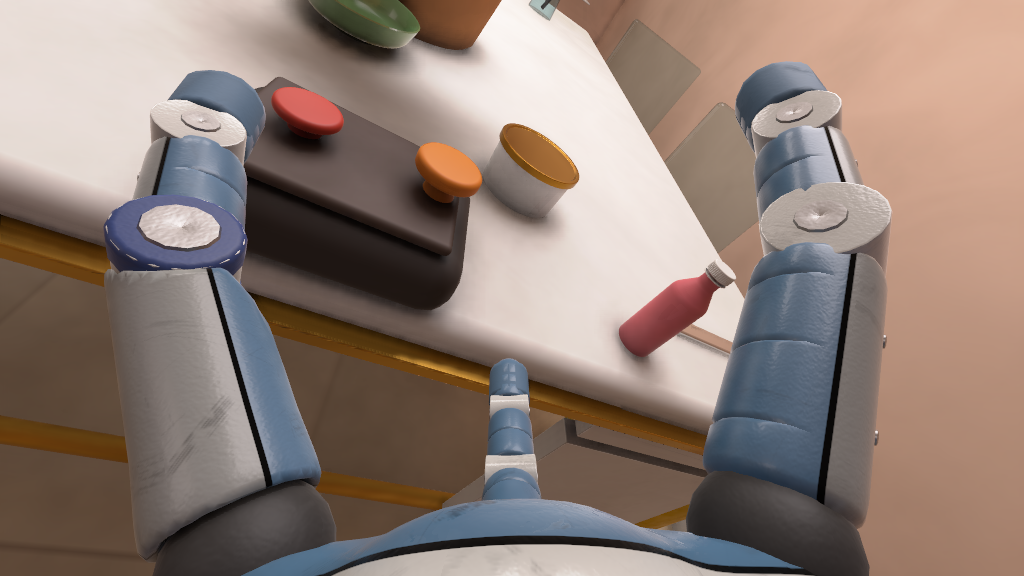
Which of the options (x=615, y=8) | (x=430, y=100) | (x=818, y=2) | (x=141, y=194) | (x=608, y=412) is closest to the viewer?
(x=141, y=194)

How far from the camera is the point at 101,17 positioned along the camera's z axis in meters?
0.344

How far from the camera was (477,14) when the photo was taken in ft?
2.391

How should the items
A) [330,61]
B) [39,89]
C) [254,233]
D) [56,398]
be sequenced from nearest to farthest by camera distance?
[254,233], [39,89], [330,61], [56,398]

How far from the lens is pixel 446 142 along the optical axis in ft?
1.726

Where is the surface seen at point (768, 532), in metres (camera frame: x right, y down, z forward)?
(0.029, 0.028, 0.045)

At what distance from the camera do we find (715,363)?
1.729 ft

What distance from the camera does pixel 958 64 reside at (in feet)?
3.610

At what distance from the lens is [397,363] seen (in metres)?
0.332

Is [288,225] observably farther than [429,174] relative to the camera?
No

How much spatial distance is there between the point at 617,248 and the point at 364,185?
1.358 feet

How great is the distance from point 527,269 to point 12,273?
1097 mm

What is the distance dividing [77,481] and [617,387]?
3.011 feet

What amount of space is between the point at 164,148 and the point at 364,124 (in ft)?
0.898

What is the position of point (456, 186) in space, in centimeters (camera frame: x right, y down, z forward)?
(-4.0, -7.2, 28.2)

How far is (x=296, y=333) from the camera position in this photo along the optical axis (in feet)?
0.991

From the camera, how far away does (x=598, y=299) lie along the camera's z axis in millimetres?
476

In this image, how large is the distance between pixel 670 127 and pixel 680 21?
88.3 centimetres

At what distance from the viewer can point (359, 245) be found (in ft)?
0.864

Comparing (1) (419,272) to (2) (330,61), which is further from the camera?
(2) (330,61)

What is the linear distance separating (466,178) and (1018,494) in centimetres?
121.0

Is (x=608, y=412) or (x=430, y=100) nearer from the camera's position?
(x=608, y=412)

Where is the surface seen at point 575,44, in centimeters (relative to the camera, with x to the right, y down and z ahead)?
(26.5, -101.7, 165.2)
